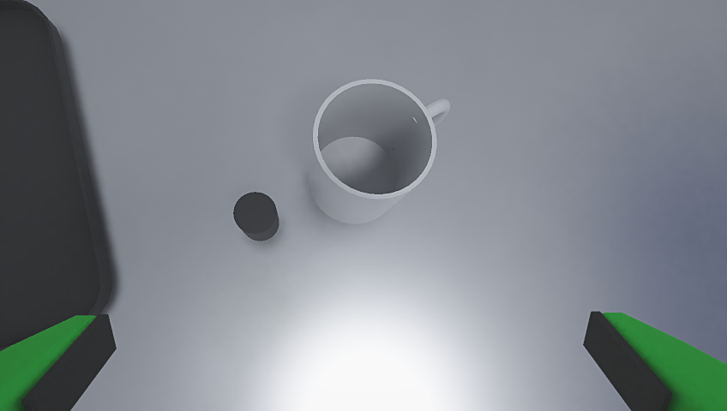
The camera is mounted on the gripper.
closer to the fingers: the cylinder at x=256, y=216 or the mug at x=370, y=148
The answer is the cylinder.
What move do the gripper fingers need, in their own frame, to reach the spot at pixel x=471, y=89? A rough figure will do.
Go 0.11 m right, 0.01 m up and 0.35 m forward.
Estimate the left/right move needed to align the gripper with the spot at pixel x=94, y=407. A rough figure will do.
That's 0.19 m left.
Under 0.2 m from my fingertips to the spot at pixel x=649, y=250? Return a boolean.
False
